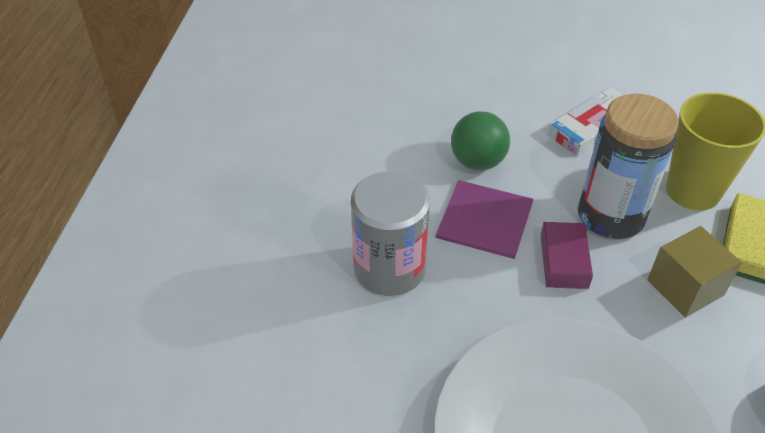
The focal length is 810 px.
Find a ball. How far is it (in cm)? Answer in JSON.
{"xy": [480, 141], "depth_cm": 88.1}
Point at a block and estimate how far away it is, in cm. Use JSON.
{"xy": [566, 255], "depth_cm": 81.5}
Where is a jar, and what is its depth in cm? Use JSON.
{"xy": [627, 165], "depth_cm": 77.6}
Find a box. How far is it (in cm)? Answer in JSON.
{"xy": [582, 123], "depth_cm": 95.3}
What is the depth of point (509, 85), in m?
1.03
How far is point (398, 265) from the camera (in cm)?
77.1
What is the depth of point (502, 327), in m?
0.79
